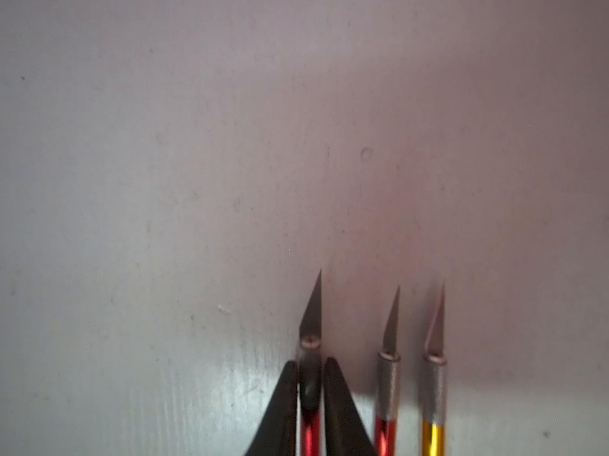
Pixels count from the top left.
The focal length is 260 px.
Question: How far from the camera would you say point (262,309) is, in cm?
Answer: 10.2

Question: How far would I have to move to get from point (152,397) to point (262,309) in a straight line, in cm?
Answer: 6.3

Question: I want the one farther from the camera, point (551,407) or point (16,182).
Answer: point (16,182)

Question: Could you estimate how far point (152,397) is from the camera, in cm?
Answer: 11.4

